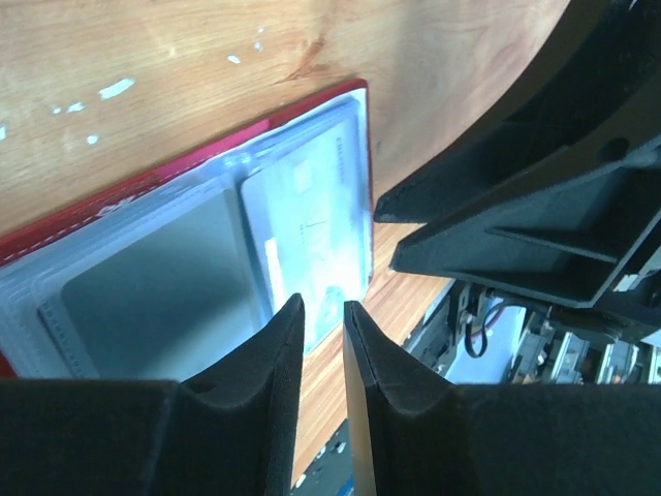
Depth reading at the surface at (604, 470)? (Unit: cm) Return JSON.

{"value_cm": 3.0}

Depth reading at the surface at (553, 199)? (Unit: cm) Return JSON.

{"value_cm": 15.9}

Depth reading at the surface at (508, 421)? (Unit: cm) Return JSON.

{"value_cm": 3.2}

Depth reading at the surface at (249, 471)? (Unit: cm) Return JSON.

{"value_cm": 5.6}

Depth reading at the surface at (419, 319)? (Unit: cm) Return JSON.

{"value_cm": 33.7}

Depth reading at the surface at (401, 339)? (Unit: cm) Return JSON.

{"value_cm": 31.4}

